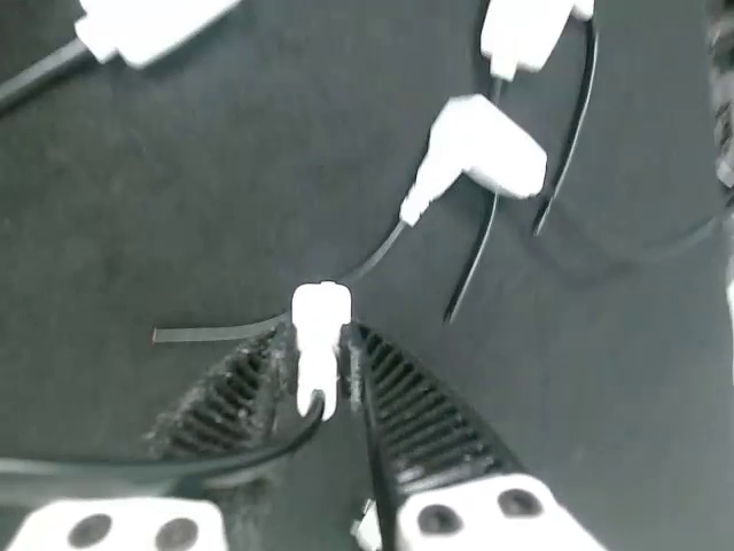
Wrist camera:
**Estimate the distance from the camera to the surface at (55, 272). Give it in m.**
approximately 0.191 m

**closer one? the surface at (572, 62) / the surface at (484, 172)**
the surface at (484, 172)

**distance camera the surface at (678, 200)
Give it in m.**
approximately 0.315 m

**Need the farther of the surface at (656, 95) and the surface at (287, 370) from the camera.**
the surface at (656, 95)

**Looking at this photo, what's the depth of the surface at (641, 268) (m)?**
approximately 0.313 m

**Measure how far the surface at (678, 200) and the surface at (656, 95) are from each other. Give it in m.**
approximately 0.065 m

